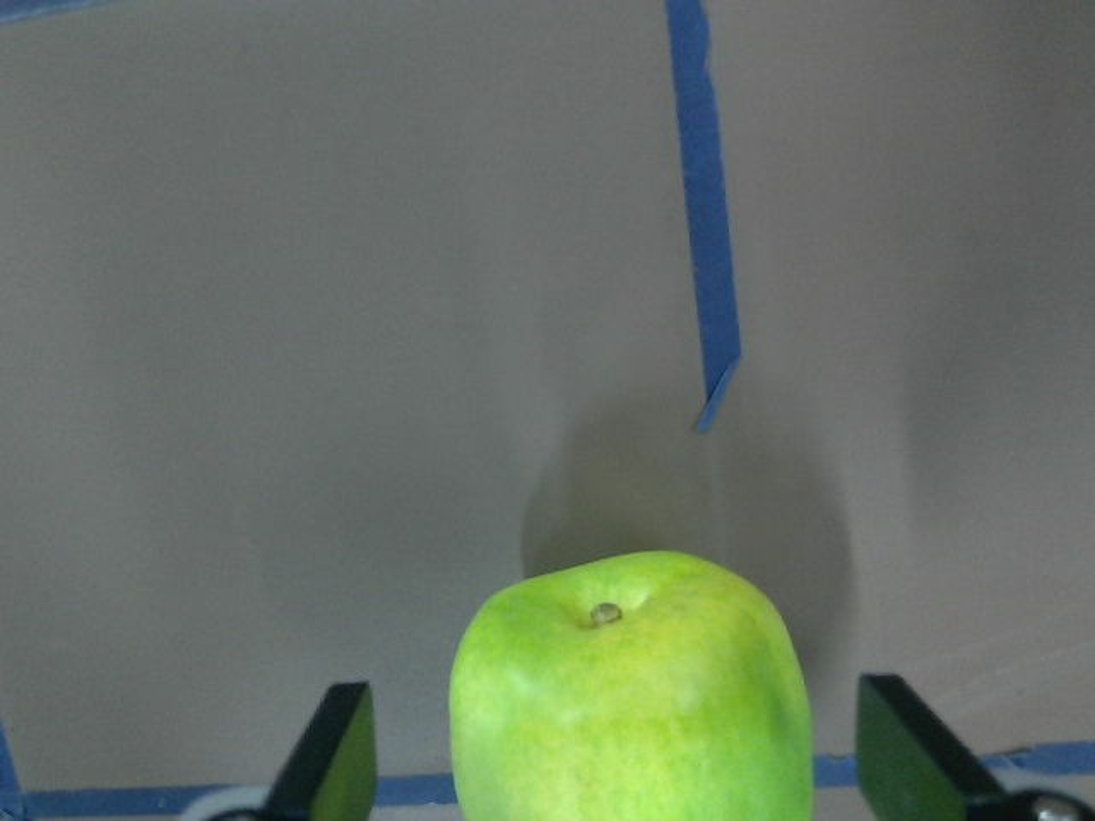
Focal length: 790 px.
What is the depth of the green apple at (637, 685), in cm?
17.9
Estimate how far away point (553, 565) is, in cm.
21.8
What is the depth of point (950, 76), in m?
0.18
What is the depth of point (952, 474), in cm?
19.9
